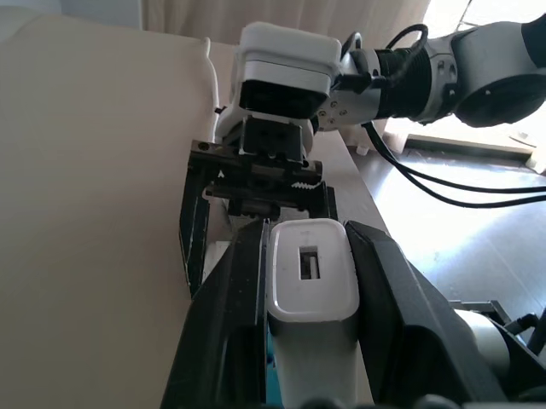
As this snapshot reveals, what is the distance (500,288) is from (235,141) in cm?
143.1

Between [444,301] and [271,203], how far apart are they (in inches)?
6.31

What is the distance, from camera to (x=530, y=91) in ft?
0.79

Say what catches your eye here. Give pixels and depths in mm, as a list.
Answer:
- white charger [313,273]: 82 mm

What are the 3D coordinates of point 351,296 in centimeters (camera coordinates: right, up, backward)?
(1.8, -2.1, -7.6)

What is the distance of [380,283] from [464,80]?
0.819 ft

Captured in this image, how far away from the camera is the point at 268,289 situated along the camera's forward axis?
0.08 meters

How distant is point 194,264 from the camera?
0.17 metres

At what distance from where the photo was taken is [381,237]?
0.09 meters

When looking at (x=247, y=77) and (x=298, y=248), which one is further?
(x=247, y=77)

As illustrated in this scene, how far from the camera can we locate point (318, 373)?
8.4 centimetres

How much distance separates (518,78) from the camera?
23.4cm

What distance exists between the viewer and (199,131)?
0.34 meters

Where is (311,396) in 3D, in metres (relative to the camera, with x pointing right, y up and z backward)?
(0.010, -0.051, -0.089)

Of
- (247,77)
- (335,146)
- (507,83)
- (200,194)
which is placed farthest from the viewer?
(335,146)

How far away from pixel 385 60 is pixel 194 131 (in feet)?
0.61

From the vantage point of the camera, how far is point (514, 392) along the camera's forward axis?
29.7 cm

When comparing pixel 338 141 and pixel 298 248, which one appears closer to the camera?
pixel 298 248
